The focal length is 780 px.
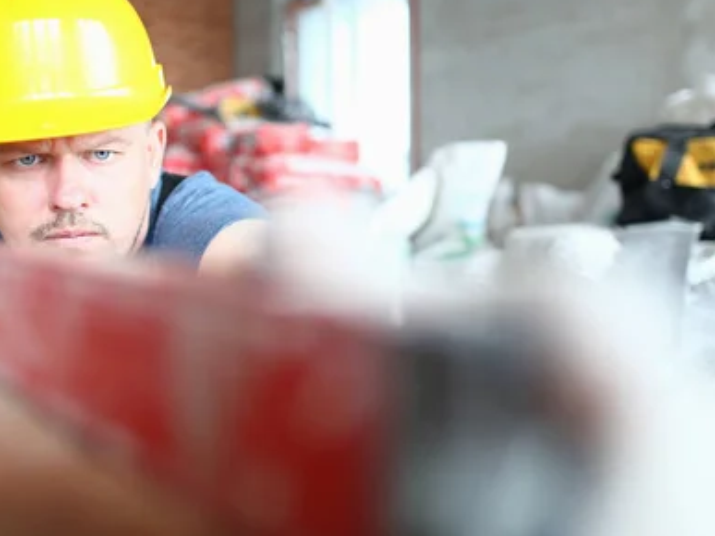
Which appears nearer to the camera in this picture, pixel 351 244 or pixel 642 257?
pixel 351 244

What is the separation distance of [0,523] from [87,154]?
79 cm

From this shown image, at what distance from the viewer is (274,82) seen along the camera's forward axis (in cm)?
450

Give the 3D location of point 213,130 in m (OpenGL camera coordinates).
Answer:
(-0.70, 0.66, -3.71)

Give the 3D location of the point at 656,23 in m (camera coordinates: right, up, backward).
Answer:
(1.32, 1.09, -3.45)

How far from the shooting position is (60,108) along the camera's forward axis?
2.88 feet

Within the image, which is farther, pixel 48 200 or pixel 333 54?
pixel 333 54

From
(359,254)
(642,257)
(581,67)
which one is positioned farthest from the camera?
(581,67)

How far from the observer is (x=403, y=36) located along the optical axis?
16.3ft

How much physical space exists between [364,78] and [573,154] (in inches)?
72.7

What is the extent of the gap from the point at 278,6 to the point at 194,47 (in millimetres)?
731

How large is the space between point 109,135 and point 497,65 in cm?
351

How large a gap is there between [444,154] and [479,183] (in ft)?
0.70

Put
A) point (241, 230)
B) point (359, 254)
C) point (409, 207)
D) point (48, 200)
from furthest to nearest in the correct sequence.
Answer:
point (409, 207), point (48, 200), point (241, 230), point (359, 254)

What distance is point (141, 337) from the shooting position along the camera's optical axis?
8.6 inches

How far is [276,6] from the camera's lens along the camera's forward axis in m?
5.73

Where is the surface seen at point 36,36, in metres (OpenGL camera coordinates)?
(-0.37, 0.27, -0.87)

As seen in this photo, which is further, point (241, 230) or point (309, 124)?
point (309, 124)

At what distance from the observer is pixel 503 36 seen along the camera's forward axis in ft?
13.5

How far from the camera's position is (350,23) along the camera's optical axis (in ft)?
16.5

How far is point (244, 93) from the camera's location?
4006 mm

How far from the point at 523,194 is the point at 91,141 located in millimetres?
2276

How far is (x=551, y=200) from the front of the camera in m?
2.91
